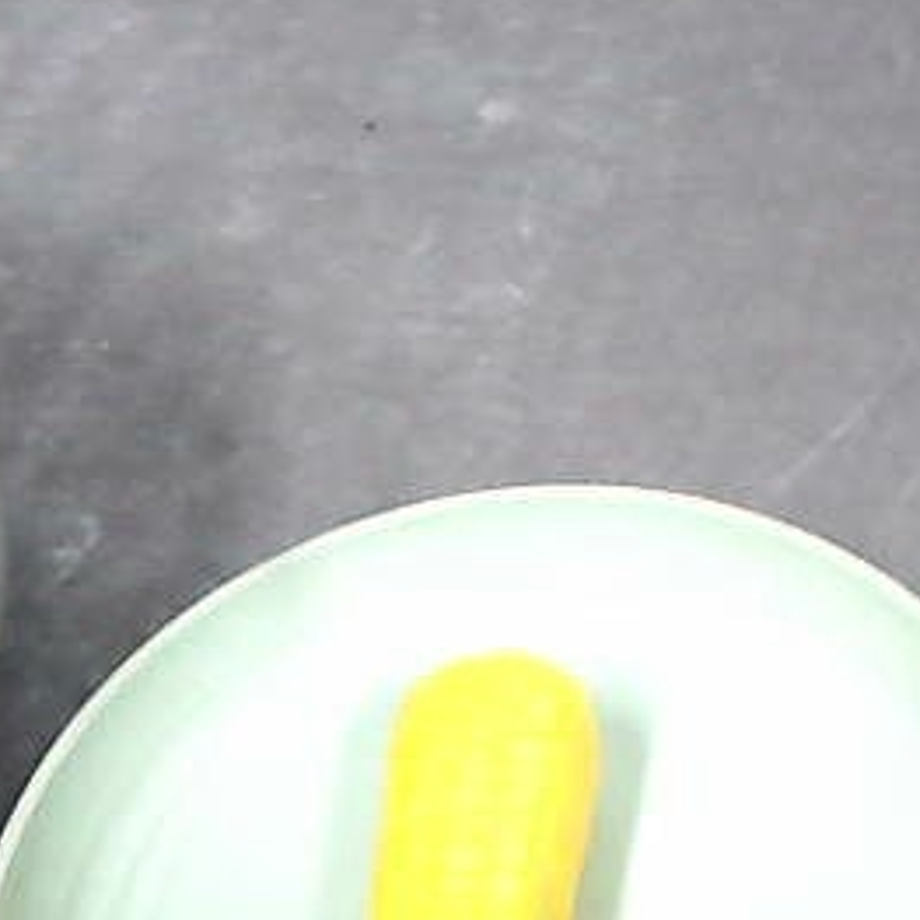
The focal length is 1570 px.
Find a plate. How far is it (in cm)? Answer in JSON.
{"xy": [844, 879], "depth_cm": 30.4}
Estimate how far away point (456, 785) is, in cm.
28.3
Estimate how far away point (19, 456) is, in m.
0.42
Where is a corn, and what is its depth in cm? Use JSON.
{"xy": [470, 865], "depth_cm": 27.2}
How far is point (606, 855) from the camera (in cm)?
31.5
